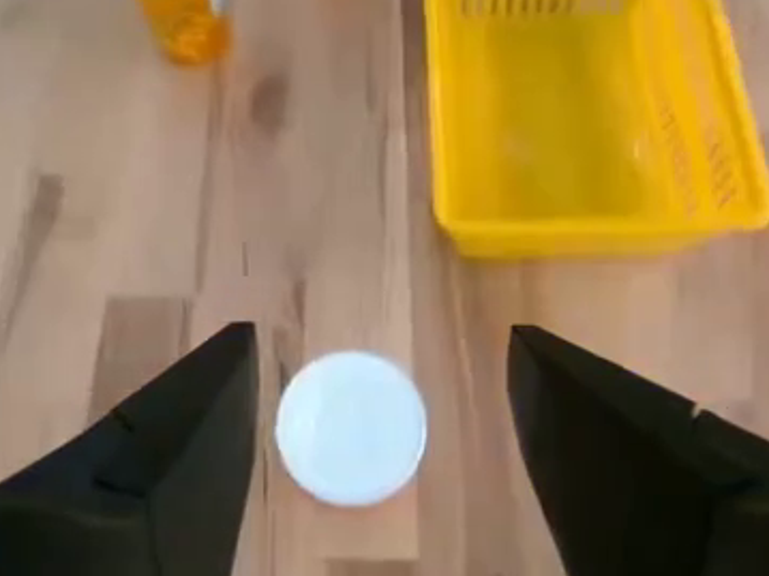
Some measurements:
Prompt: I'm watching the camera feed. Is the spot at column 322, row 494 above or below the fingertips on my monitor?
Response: below

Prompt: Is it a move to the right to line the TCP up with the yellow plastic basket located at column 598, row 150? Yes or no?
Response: yes

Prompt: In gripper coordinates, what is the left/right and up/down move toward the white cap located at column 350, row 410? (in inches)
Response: 0.2 in to the left / 2.6 in down

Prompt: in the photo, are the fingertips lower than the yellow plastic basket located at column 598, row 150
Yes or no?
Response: yes

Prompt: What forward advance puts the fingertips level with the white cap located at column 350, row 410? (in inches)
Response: 3.0 in

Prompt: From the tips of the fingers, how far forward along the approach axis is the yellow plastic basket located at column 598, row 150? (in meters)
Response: 0.204 m

